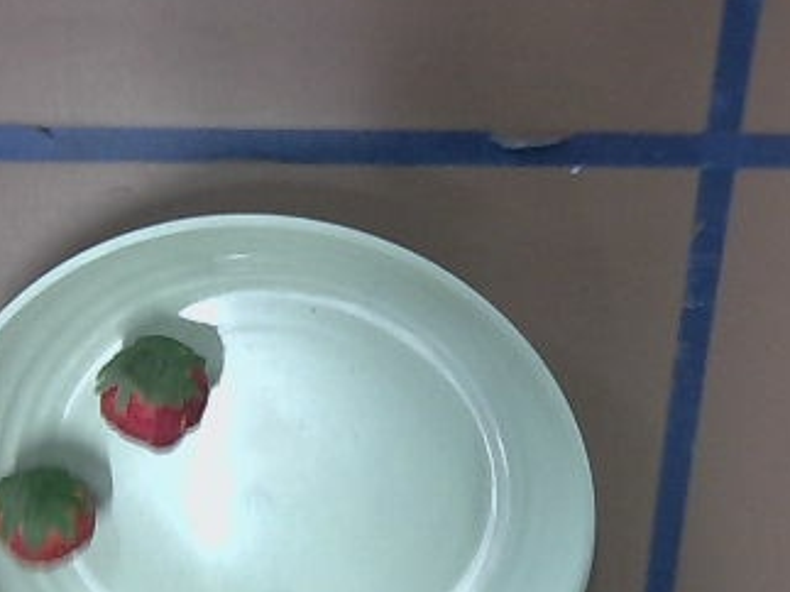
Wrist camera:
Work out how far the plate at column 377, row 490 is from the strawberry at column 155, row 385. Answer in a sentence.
The direct distance between the plate at column 377, row 490 and the strawberry at column 155, row 385 works out to 82 mm.

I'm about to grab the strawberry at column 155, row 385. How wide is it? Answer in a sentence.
Width-wise, the strawberry at column 155, row 385 comes in at 30 mm.

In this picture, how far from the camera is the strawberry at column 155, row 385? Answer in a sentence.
From the lens, the strawberry at column 155, row 385 is about 315 mm away.

